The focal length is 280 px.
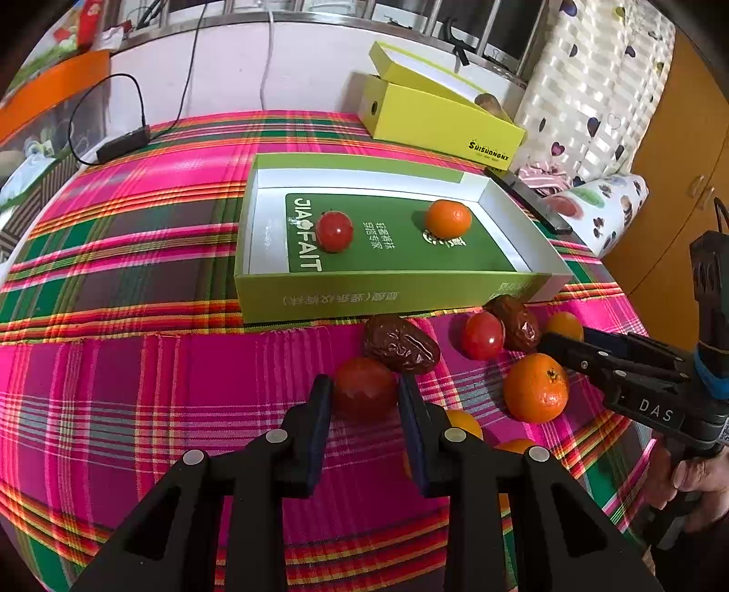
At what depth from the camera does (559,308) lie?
0.687ft

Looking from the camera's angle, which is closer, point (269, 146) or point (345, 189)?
point (345, 189)

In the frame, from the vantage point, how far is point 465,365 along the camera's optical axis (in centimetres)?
15.5

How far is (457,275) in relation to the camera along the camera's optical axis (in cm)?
14.8

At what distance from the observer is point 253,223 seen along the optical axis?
189 mm

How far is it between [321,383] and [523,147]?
77.4 centimetres

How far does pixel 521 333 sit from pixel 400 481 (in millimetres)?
114

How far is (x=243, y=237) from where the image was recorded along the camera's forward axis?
0.447ft

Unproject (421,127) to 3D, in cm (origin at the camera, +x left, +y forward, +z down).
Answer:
(-8.9, 36.5, -28.3)

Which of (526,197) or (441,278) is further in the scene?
(526,197)

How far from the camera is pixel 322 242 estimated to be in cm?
17.5

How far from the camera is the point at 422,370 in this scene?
5.26 inches

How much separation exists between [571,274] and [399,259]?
0.146 m

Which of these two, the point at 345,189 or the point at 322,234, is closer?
the point at 322,234

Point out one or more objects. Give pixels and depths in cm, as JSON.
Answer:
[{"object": "green tray", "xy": [392, 296], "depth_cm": 15.0}]

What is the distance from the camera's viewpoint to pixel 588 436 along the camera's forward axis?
5.37 inches

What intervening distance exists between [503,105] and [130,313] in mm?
838

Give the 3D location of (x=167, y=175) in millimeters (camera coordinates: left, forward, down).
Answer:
(211, 221, -144)
